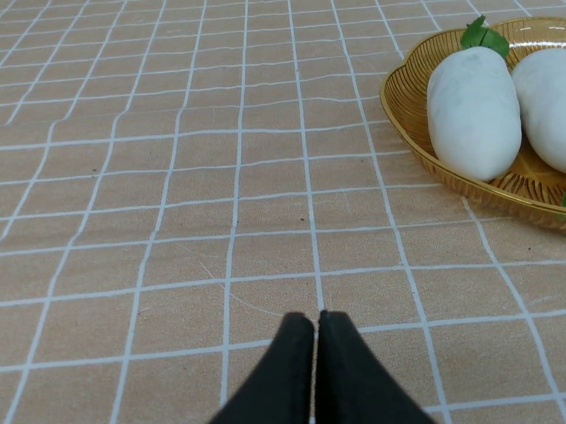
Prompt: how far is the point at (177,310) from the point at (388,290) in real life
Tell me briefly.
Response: They're about 11.0 centimeters apart.

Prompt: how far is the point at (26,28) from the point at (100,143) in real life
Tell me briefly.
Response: They're about 28.9 centimeters apart.

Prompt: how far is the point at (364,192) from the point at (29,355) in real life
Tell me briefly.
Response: They're about 20.8 centimeters apart.

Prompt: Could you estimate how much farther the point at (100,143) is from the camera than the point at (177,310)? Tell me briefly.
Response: 13.4 centimeters.

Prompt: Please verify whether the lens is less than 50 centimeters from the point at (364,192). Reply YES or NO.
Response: YES

